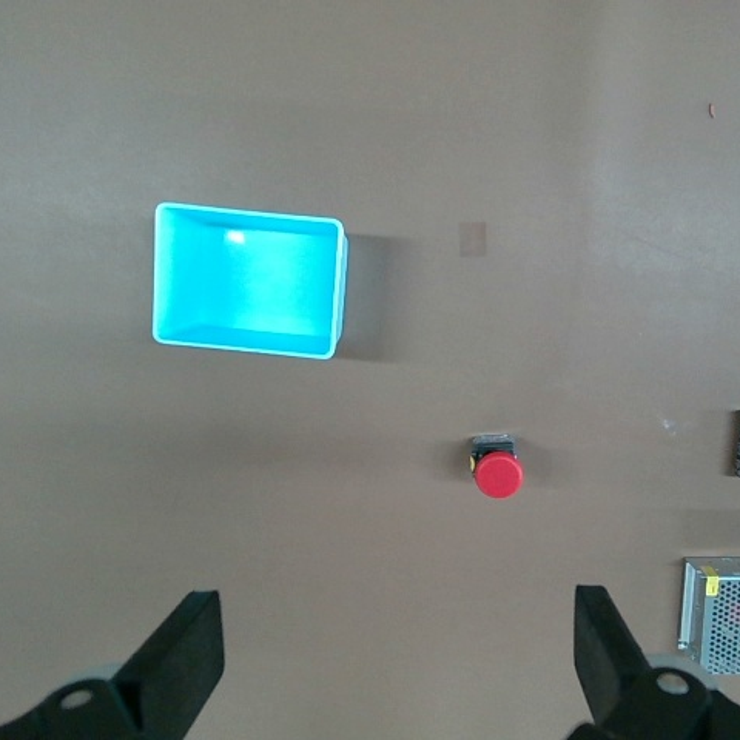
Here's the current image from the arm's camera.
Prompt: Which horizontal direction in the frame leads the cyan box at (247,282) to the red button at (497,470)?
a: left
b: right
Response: b

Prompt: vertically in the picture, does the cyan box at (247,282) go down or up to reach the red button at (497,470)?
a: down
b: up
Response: a

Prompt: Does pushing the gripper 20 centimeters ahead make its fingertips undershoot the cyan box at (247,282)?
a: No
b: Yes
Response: b

